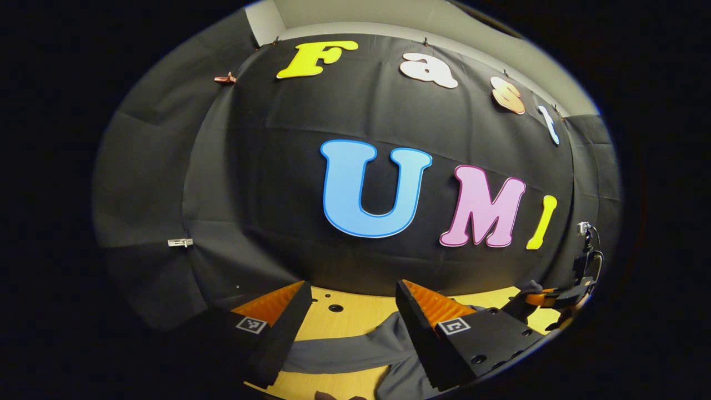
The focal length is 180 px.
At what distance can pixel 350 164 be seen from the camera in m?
0.506

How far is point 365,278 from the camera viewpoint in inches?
24.29

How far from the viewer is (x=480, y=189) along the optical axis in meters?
0.487

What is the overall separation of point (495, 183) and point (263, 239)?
33.98 inches

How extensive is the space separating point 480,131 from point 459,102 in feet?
0.466

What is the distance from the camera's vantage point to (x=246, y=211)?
0.548 m

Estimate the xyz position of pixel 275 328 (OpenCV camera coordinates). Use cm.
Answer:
(-4.4, 7.7, 6.7)

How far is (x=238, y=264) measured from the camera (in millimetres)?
529

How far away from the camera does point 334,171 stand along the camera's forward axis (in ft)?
1.675

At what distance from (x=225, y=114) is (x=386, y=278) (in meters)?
0.973

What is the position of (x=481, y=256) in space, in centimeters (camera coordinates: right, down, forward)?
(49.0, 23.3, 53.6)

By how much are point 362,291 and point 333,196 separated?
0.470 meters

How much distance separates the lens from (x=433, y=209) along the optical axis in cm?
52.1

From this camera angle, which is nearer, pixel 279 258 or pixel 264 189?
pixel 264 189

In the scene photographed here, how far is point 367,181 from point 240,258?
1.837ft

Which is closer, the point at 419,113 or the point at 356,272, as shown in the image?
the point at 419,113

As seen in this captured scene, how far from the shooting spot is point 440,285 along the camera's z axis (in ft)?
1.945

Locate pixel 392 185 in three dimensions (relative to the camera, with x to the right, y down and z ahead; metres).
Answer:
(0.110, -0.060, 0.514)

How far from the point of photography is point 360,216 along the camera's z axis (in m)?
0.527

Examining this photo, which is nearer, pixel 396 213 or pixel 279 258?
pixel 396 213

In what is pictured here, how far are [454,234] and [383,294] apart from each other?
399 mm
